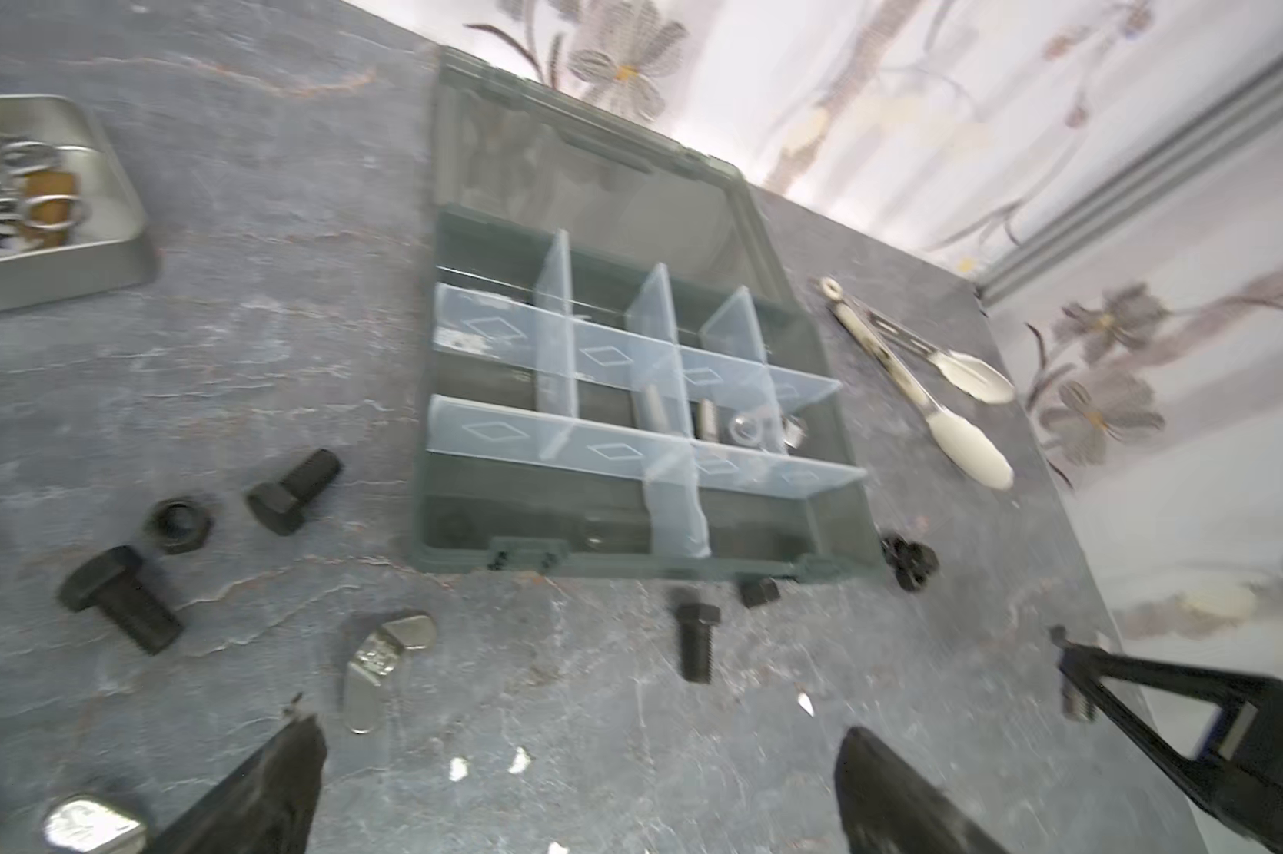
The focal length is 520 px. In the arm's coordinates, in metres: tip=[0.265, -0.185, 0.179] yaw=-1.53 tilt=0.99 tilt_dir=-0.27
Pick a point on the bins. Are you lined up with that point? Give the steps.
Bins: at (523, 504)
Going straight down, the gripper lands at: (413, 738)
Offset right in the image ≈ 0.048 m
Offset up in the image ≈ 0.112 m
Image right, in the arm's axes = (cos(yaw), sin(yaw)) = (cos(-1.53), sin(-1.53)) = (0.041, -0.999)
Image up, in the arm's axes = (-sin(yaw), cos(yaw)) = (0.999, 0.041)
Move = offset right × image right + offset up × image up = 0.048 × (0.041, -0.999) + 0.112 × (0.999, 0.041) = (0.114, -0.043) m
Goal = tip + move = (0.265, -0.185) + (0.114, -0.043) = (0.379, -0.228) m
Length of the move = √(0.114² + (-0.043)²) = 0.122 m
Lined up (within 0.02 m)? 0.122 ≥ 0.02, so no
